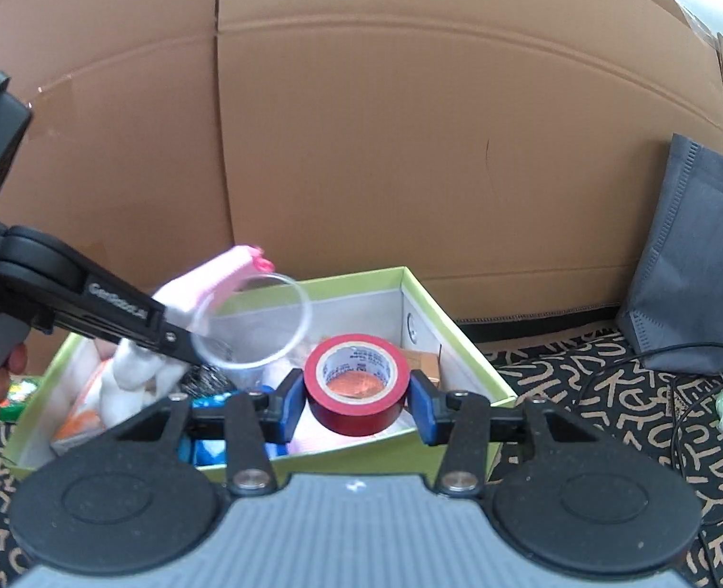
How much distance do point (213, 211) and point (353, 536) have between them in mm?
293

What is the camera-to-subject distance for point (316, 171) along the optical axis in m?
0.274

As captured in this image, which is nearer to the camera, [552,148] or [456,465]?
[456,465]

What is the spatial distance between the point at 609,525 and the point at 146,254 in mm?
355

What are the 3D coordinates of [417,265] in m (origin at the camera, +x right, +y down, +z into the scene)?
(0.052, -0.026, 0.322)

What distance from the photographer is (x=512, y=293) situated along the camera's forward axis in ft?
1.145

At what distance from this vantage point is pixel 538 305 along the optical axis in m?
0.361

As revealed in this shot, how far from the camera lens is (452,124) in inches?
10.56

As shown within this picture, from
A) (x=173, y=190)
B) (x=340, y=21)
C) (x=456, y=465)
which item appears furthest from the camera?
(x=173, y=190)

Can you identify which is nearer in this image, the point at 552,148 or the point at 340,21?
the point at 340,21

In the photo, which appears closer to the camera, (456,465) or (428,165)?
(456,465)

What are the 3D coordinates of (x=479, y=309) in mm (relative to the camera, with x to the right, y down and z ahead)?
(123, 16, 353)

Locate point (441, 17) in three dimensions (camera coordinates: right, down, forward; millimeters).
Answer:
(68, -232, 225)

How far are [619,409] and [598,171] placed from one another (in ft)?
0.792

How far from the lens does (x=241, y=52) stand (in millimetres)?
223

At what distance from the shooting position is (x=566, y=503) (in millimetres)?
44

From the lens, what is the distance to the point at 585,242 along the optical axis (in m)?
0.333

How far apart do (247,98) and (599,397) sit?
40.9 centimetres

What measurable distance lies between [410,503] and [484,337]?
0.337 metres

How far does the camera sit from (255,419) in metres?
0.079

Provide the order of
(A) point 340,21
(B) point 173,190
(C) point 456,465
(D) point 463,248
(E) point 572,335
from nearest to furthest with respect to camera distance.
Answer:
(C) point 456,465, (A) point 340,21, (B) point 173,190, (D) point 463,248, (E) point 572,335

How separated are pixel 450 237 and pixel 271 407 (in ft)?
0.839

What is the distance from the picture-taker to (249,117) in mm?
249
